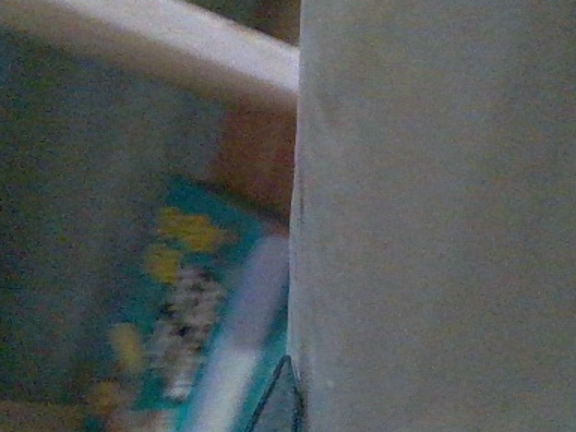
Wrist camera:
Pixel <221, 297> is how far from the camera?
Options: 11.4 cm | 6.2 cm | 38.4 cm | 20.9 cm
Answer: 38.4 cm
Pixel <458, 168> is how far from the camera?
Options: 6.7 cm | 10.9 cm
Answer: 6.7 cm
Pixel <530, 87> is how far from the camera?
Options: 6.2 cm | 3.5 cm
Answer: 6.2 cm
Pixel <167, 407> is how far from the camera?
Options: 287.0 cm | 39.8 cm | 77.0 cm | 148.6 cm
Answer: 39.8 cm
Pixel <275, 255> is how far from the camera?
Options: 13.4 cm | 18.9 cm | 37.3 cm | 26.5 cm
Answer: 37.3 cm
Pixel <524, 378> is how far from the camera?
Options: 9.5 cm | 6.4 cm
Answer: 6.4 cm
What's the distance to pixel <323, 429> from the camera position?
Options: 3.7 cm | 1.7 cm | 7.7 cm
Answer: 7.7 cm
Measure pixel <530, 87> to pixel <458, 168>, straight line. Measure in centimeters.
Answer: 1.1 cm
